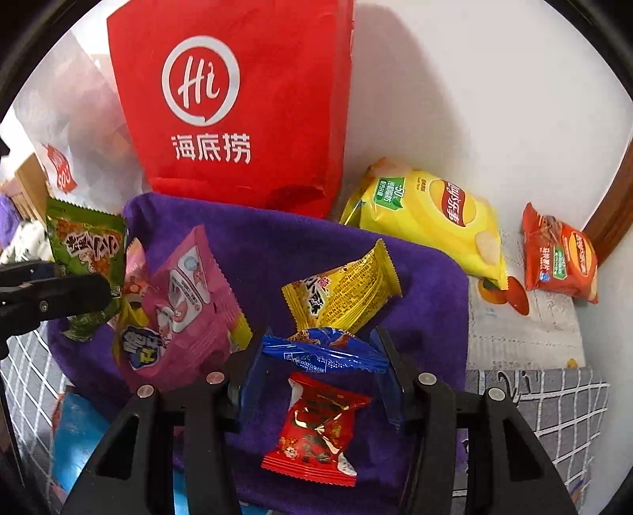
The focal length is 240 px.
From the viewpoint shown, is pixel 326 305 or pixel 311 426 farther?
pixel 326 305

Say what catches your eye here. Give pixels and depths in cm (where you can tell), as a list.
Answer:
- red packet (316, 428): 11.8 cm
- blue snack packet (323, 353): 9.8 cm
- pink packet (177, 301): 10.3 cm
- yellow chips bag (431, 221): 21.1 cm
- orange chips bag (557, 252)
- yellow packet (344, 293): 14.8 cm

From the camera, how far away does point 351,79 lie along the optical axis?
8.08 inches

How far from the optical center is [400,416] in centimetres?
6.4

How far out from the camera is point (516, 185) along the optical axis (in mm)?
242

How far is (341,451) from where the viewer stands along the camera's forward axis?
0.365 feet

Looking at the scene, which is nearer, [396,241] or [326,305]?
[326,305]

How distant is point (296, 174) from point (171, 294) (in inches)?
5.25

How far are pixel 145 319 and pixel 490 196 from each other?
38.8cm

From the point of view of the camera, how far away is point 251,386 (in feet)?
0.247

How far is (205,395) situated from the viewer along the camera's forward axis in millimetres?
63

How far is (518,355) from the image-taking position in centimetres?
16.6

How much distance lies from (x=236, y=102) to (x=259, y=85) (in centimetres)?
2.5

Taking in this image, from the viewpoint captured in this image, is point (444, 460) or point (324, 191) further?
point (324, 191)

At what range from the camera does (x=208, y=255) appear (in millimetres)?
125

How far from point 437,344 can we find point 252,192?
0.200m

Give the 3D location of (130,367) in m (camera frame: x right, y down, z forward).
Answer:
(-0.102, 0.052, 0.092)

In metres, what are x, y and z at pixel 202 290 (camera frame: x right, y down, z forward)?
(-0.061, 0.011, 0.113)
